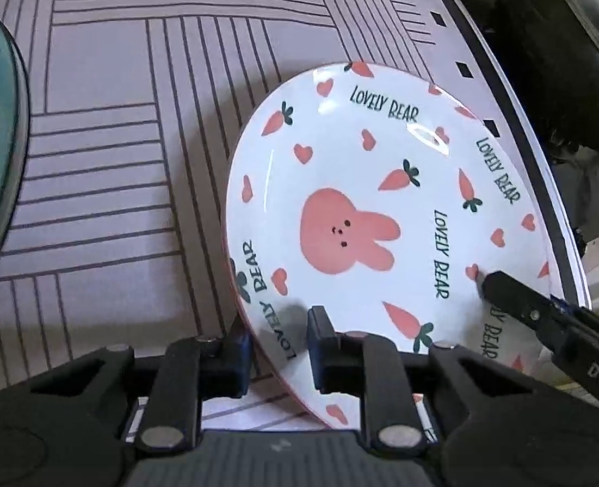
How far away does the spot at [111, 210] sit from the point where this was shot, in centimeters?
14.8 centimeters
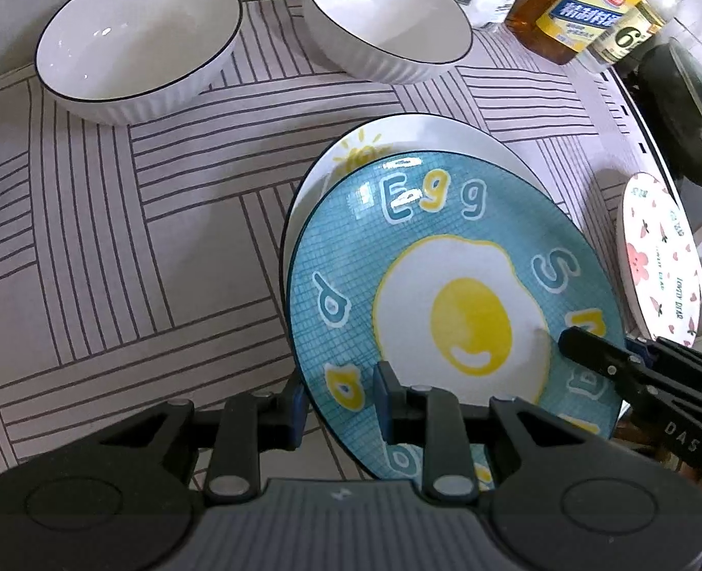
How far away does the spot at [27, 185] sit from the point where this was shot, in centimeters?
15.2 centimeters
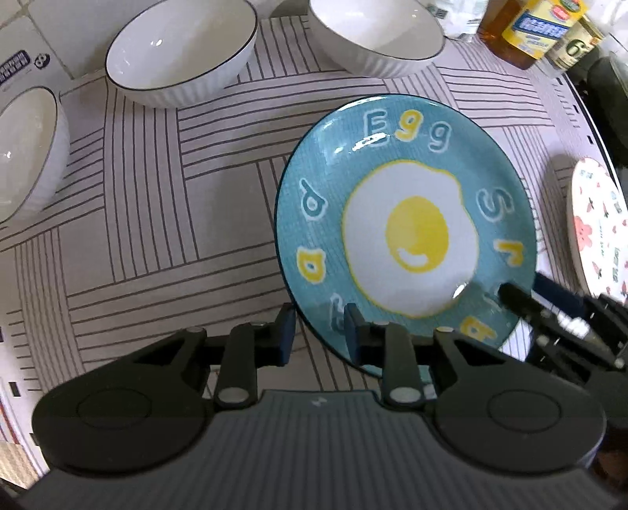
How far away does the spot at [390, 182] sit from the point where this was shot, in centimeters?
19.7 centimeters
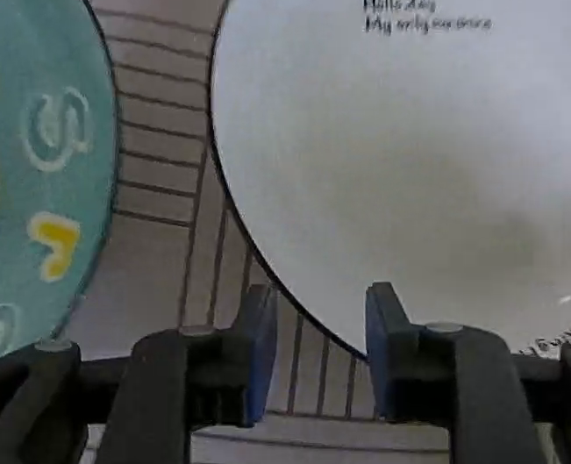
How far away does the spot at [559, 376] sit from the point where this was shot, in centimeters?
9.2 centimeters
